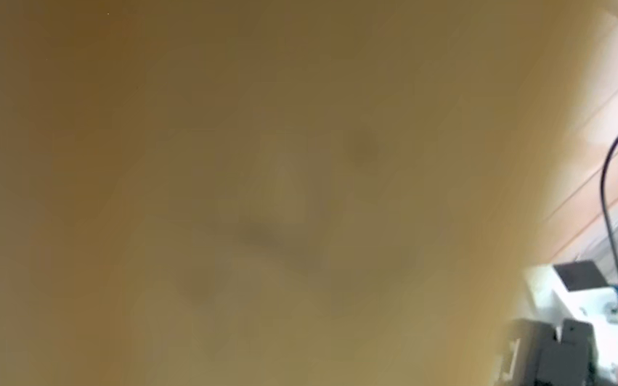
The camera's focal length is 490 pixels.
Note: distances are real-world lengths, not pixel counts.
Going straight from the spot at 569,308 to the spot at 595,311 covers 0.014 meters.
Straight-line distance, the spot at 582,380 to the spot at 216,367: 0.219 meters.
In this image, the depth of the spot at 216,367 is roughly 0.161 meters.
From the camera's viewpoint, the farther of the spot at 595,311 and the spot at 582,380 is the spot at 595,311.
The spot at 569,308 sits 0.374 meters from the camera.
